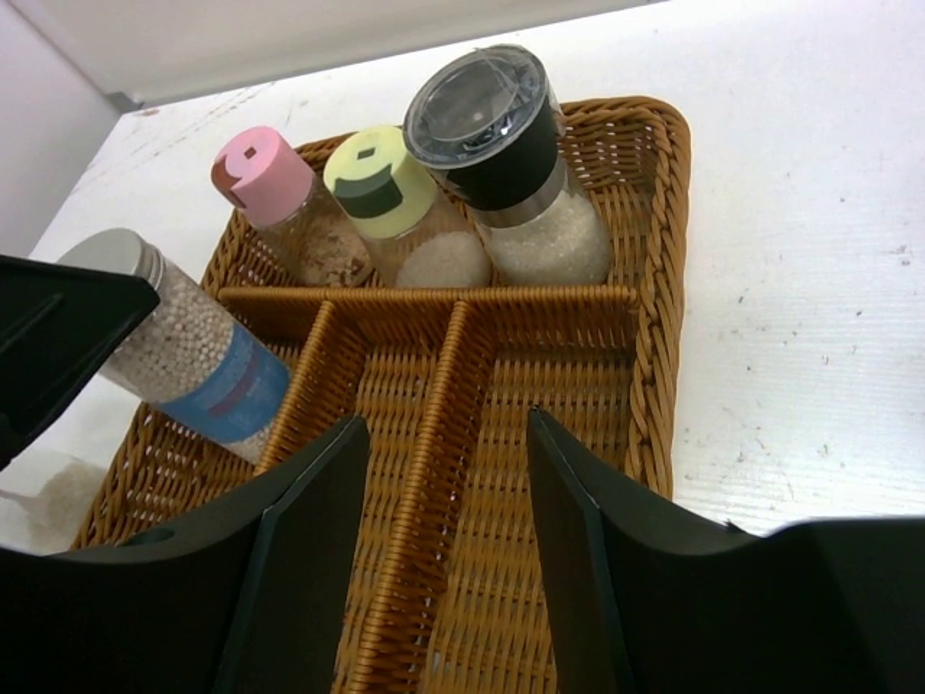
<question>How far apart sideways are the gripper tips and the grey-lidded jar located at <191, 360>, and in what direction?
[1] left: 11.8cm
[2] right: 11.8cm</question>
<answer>[1]</answer>
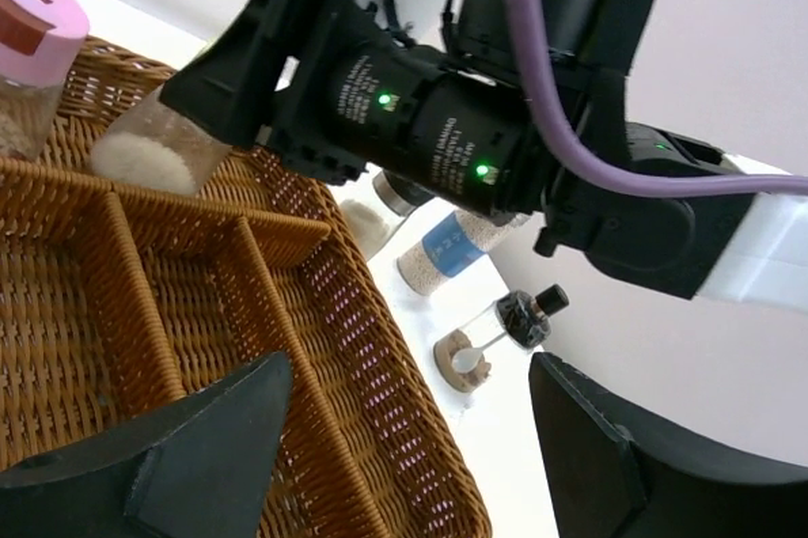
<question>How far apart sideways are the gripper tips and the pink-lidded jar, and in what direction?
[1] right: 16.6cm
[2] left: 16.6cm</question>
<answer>[2]</answer>
